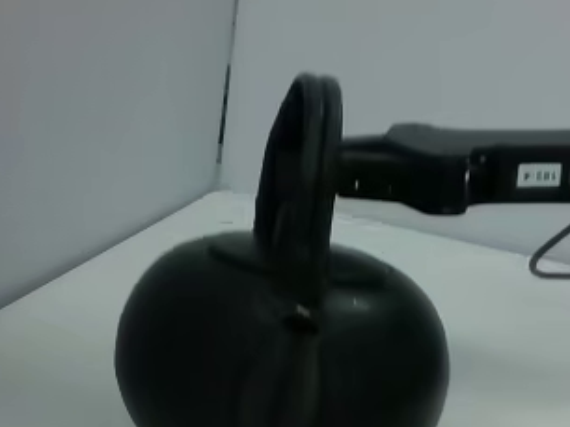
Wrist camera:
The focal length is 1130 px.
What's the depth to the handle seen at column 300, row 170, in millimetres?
377 mm
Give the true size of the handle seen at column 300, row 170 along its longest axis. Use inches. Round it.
3 in
